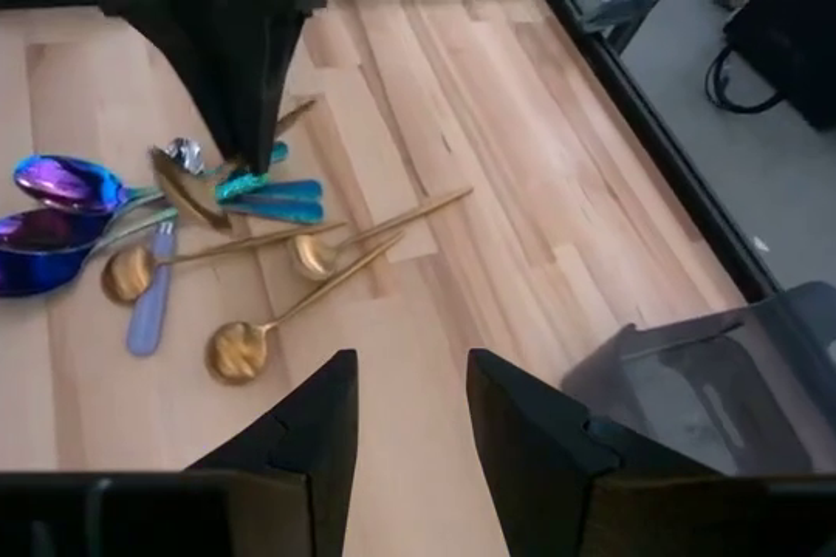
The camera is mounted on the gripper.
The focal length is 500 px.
The pale blue utensil located at (147, 310) is at a depth of 13 in.
With the gripper as reference, the pale blue utensil located at (147, 310) sits to the left.
